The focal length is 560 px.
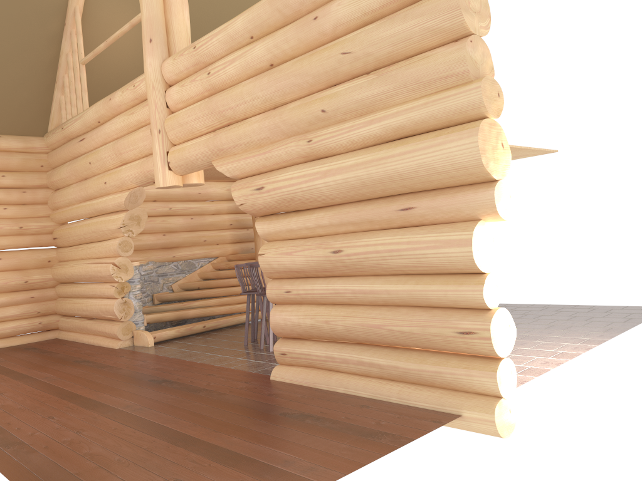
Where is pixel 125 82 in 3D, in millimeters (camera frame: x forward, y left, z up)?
(12532, 4402, 3554)

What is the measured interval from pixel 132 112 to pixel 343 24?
4.75 meters

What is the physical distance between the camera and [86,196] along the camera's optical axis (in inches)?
416

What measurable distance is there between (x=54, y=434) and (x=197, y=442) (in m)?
1.59

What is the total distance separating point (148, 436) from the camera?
4879 mm

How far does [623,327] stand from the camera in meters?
7.73

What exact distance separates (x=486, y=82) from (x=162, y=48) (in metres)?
5.49

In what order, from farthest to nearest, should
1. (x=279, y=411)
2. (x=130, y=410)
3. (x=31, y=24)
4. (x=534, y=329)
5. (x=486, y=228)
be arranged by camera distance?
(x=31, y=24)
(x=534, y=329)
(x=130, y=410)
(x=279, y=411)
(x=486, y=228)

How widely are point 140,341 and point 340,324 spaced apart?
5497mm

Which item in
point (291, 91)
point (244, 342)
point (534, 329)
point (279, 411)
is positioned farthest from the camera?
point (244, 342)

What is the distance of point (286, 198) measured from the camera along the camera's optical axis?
625 centimetres

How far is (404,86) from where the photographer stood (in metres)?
5.02

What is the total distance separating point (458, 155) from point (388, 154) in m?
0.76

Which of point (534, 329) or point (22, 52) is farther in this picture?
point (22, 52)

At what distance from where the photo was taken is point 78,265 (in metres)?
10.9

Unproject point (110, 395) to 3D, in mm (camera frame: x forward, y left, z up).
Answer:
(6505, 2468, -1816)

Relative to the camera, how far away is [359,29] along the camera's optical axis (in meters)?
5.47

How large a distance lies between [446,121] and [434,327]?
1.80m

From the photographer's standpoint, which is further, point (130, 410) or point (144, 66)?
point (144, 66)

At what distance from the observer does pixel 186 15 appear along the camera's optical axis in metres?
8.65

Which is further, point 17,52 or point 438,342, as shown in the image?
point 17,52

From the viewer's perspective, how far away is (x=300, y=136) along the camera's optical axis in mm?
6169

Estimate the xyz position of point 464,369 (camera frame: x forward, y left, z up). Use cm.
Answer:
(476, -123, -111)
